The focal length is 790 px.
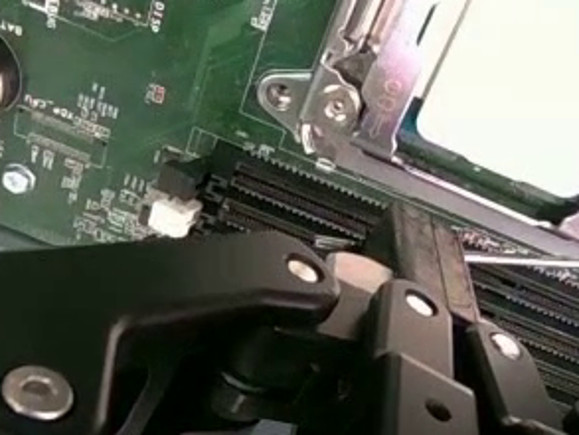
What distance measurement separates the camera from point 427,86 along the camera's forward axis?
6.24 inches

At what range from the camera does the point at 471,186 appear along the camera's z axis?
0.170 m

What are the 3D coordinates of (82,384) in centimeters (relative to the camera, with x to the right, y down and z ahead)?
(-2.0, 1.6, 7.6)

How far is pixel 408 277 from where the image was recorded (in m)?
0.127

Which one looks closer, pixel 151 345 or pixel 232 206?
pixel 151 345

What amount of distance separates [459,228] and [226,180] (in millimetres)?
54

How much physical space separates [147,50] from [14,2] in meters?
0.029

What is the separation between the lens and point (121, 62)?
0.580 feet

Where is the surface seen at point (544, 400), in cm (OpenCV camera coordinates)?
(3.8, 2.7, 11.1)

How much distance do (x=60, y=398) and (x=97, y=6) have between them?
117 millimetres

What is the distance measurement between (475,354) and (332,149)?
0.070 m

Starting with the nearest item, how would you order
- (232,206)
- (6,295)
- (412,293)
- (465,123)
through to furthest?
(6,295)
(412,293)
(465,123)
(232,206)

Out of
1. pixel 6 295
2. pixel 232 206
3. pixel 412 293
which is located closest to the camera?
pixel 6 295

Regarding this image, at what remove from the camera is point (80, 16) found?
0.569 ft

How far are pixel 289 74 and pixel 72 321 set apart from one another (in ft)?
0.322

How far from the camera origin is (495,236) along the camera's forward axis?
18.0 cm

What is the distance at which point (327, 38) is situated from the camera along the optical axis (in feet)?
0.528

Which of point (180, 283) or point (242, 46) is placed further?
point (242, 46)

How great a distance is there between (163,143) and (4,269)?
0.328ft

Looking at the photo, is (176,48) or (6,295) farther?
(176,48)

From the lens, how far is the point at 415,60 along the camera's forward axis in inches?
6.13

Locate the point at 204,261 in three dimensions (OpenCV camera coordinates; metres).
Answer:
(-0.011, 0.006, 0.104)

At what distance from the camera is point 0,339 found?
77mm
